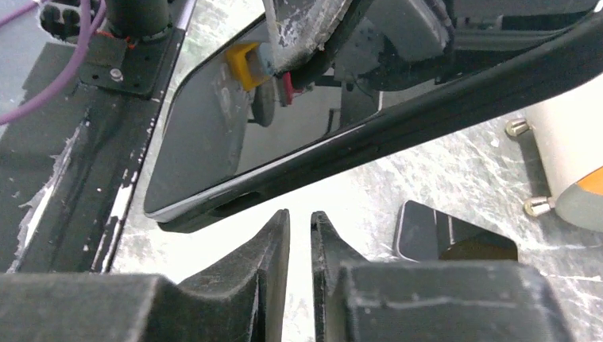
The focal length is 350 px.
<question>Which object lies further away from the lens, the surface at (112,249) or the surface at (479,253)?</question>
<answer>the surface at (479,253)</answer>
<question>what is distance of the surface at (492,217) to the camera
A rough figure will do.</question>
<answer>41 cm</answer>
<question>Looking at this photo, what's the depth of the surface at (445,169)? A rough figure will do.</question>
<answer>43 cm</answer>
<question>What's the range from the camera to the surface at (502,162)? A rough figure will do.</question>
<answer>46 cm</answer>
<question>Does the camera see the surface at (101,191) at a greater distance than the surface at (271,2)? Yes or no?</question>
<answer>yes</answer>
